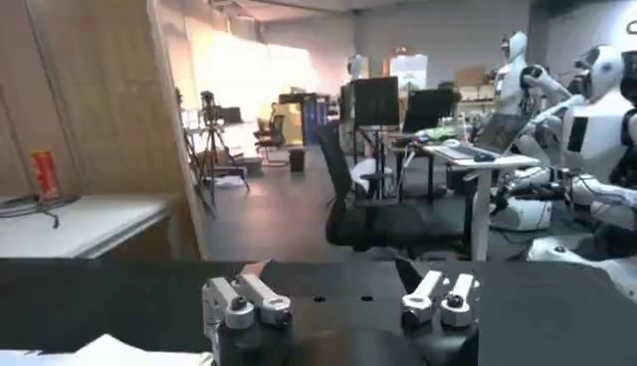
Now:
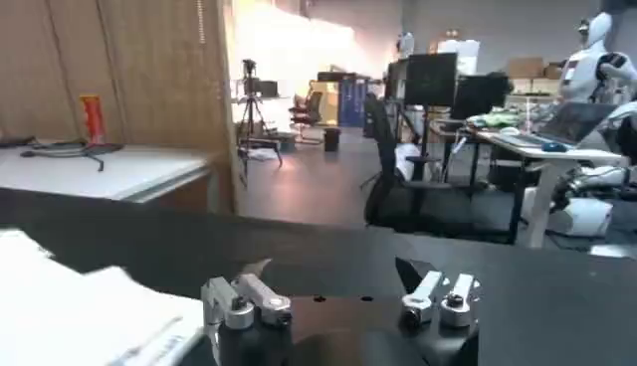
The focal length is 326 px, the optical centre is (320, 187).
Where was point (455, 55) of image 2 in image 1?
[396, 78]
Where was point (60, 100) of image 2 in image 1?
[9, 155]
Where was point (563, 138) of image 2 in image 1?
[493, 147]
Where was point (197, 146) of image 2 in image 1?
[155, 190]
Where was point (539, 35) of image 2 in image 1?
[479, 46]
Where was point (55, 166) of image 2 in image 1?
[7, 227]
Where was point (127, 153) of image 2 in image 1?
[83, 204]
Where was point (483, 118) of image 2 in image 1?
[427, 133]
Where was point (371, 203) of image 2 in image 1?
[330, 227]
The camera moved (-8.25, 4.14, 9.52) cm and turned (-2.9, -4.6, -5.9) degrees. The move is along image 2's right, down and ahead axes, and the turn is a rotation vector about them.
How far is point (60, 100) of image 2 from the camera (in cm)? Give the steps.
Same point in image 1: (9, 155)
Lens distortion: small
Corrected for the turn = (9, 155) rotated by (2.9, 4.6, 5.9) degrees = (59, 112)
Parallax in y = 112 - 100 = 12 px
Pixels from centre = 112 - 187 = -75 px
Depth = (focal length · move down - pixels from centre · move ahead) / parallax = (326 · 4.14 - (-75) · 9.52) / 12 = (1349.64 - (-714)) / 12 = 2063.64 / 12 = 172.0 cm
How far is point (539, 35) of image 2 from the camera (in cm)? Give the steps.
Same point in image 1: (479, 46)
Lens distortion: small
Corrected for the turn = (479, 46) rotated by (2.9, 4.6, 5.9) degrees = (533, 39)
Parallax in x = 533 - 539 = -6 px, too small to triangulate
Depth by eye ≈ 638.9 cm
